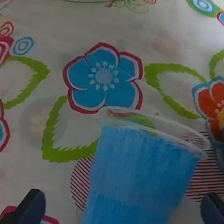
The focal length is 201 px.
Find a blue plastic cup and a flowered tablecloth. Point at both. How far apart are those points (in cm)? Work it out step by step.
Blue plastic cup: at (136, 188), depth ≈ 10.3 cm
Flowered tablecloth: at (54, 38), depth ≈ 19.5 cm
Difference across the image ≈ 15.7 cm
Depth difference = 19.5 - 10.3 = 9.2 cm
Straight-line distance = √(difference across the image² + depth difference²) = √(15.7² + 9.2²) = 18.2 cm
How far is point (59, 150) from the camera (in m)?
0.163
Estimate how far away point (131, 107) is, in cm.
17.6
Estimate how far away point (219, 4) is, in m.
0.230
